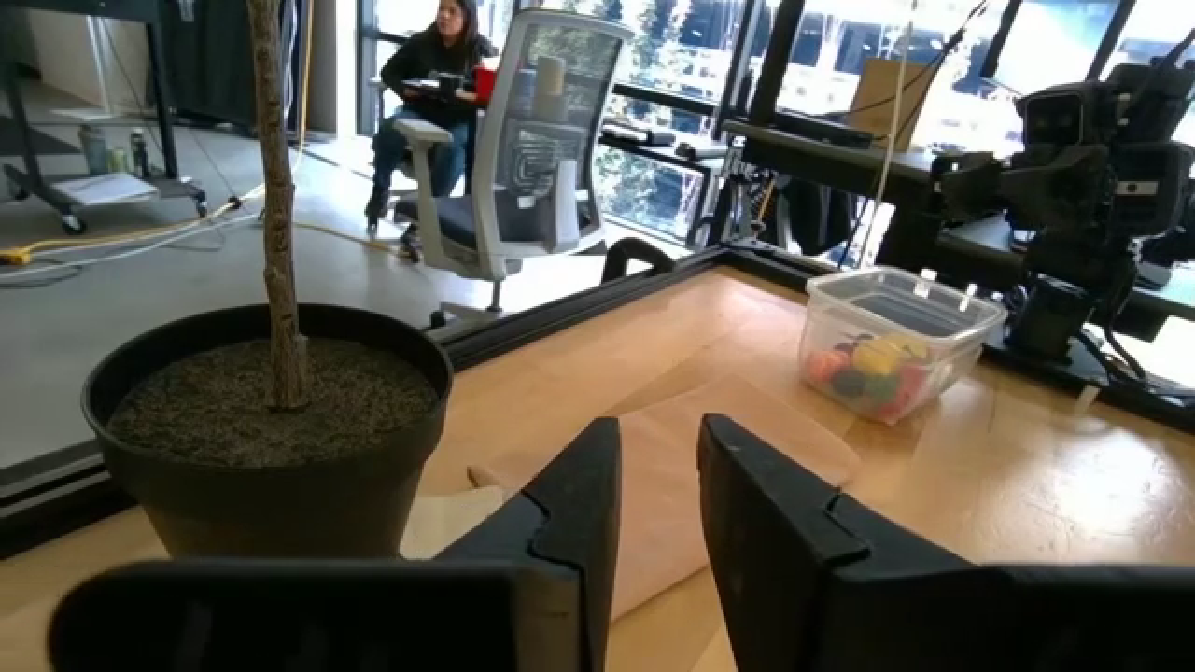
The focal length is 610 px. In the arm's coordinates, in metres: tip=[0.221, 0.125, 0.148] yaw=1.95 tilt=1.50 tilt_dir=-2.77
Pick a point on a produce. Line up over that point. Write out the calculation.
Produce: pixel (872, 370)
Spot straight below the gripper: below the picture
Error right in the picture ≈ 0.222 m
Error up in the picture ≈ 0.326 m
Picture right, in the arm's axes = (cos(yaw), sin(yaw)) = (cos(1.95), sin(1.95)) = (-0.370, 0.929)
Picture up, in the arm's axes = (-sin(yaw), cos(yaw)) = (-0.929, -0.370)
Move = error right × picture right + error up × picture up = 0.222 × (-0.370, 0.929) + 0.326 × (-0.929, -0.370) = (-0.385, 0.086) m
Target = tip + move = (0.221, 0.125) + (-0.385, 0.086) = (-0.164, 0.211) m
Length of the move = √((-0.385)² + 0.086²) = 0.394 m
Lined up before the move (within 0.02 m)? 0.394 ≥ 0.02, so no
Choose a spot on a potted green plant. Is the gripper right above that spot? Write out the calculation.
Potted green plant: pixel (271, 439)
Spot straight below the gripper: below the picture
Error right in the picture ≈ -0.115 m
Error up in the picture ≈ 0.089 m
Picture right, in the arm's axes = (cos(yaw), sin(yaw)) = (cos(1.95), sin(1.95)) = (-0.370, 0.929)
Picture up, in the arm's axes = (-sin(yaw), cos(yaw)) = (-0.929, -0.370)
Move = error right × picture right + error up × picture up = -0.115 × (-0.370, 0.929) + 0.089 × (-0.929, -0.370) = (-0.040, -0.140) m
Target = tip + move = (0.221, 0.125) + (-0.040, -0.140) = (0.181, -0.015) m
Length of the move = √((-0.040)² + (-0.140)²) = 0.146 m
Lined up (within 0.02 m)? 0.146 ≥ 0.02, so no
